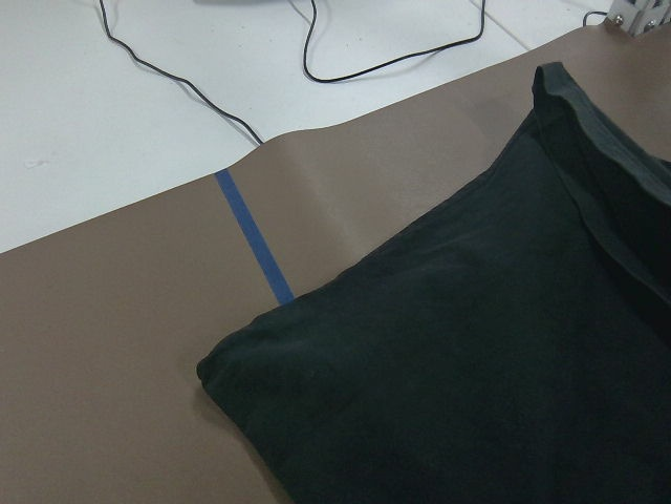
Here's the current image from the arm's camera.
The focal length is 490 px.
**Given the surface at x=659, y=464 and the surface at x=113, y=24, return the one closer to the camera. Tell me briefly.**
The surface at x=659, y=464, it seems.

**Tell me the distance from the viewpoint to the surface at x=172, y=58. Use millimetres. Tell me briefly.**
It's roughly 595 mm from the lens.

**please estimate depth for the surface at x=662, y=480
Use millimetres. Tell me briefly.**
The depth is 238 mm.

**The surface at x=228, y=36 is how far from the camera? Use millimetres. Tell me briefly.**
The surface at x=228, y=36 sits about 615 mm away.

